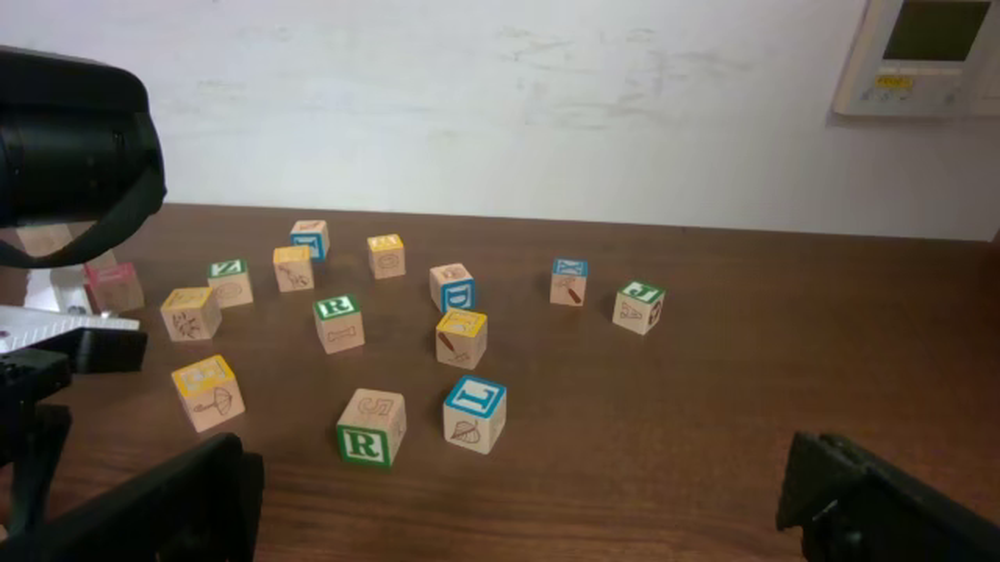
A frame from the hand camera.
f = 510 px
Input: Say the depth of the wooden block seen at (372, 419).
Output: 289 millimeters, roughly.
Input: The wooden block seen at (372, 419), left or right of the fingertips, and how much?
Output: 71 millimeters left, more or less.
